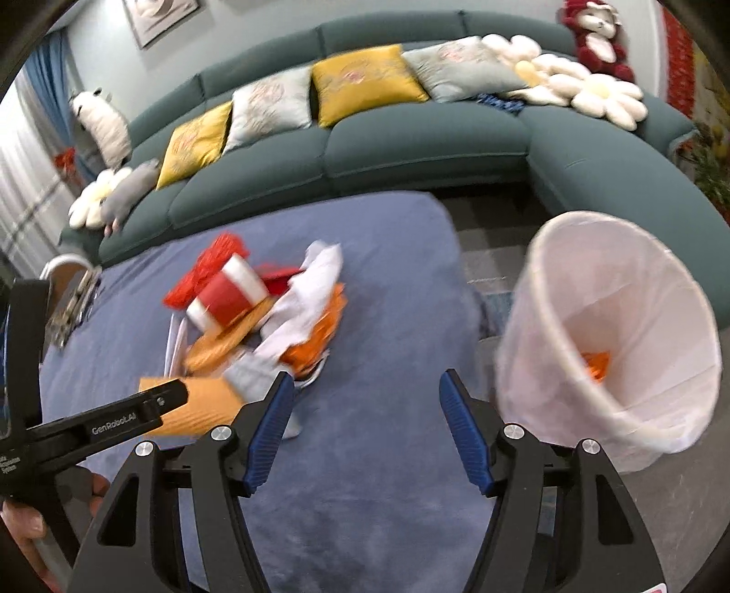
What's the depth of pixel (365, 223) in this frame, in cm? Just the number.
41.4
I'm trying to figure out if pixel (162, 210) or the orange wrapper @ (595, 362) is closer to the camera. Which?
orange wrapper @ (595, 362)
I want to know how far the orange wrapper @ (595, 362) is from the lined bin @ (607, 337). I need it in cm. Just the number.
3.9
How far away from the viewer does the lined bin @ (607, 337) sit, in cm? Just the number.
28.1
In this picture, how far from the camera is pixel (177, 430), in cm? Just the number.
19.3
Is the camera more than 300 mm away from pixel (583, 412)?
no
